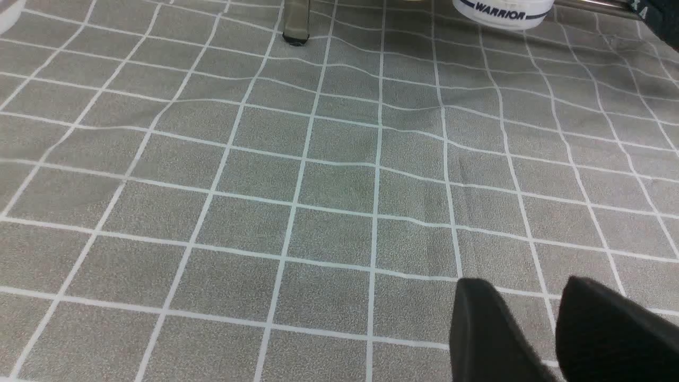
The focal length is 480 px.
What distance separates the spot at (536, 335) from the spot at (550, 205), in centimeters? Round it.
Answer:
10 centimeters
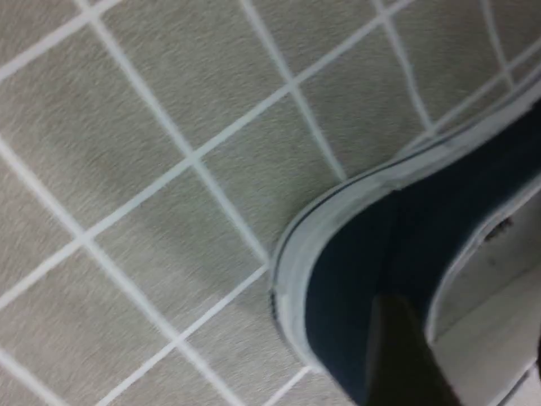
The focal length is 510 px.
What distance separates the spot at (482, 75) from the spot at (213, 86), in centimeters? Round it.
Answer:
11 centimeters
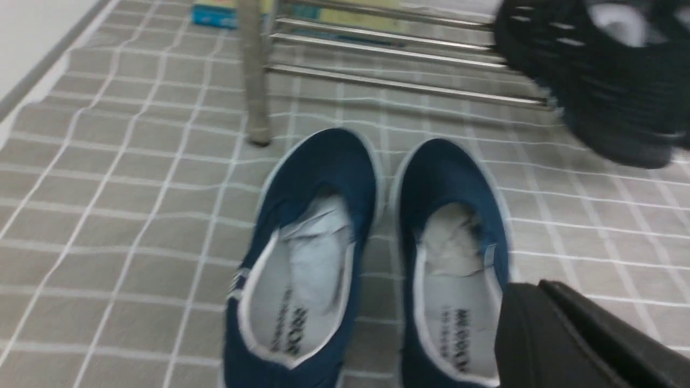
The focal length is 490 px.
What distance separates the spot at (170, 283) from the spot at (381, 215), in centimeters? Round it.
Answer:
17 centimeters
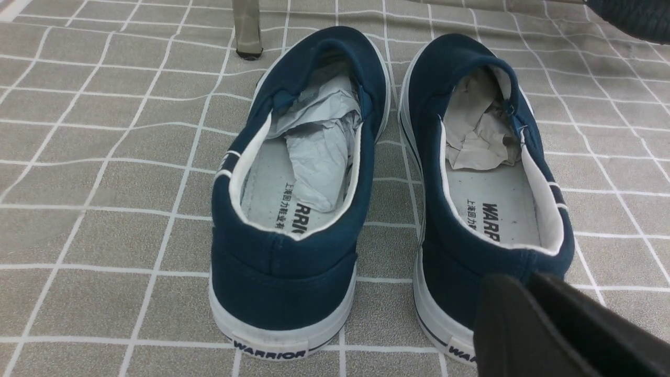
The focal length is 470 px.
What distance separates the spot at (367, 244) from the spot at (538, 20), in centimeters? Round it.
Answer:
38 centimeters
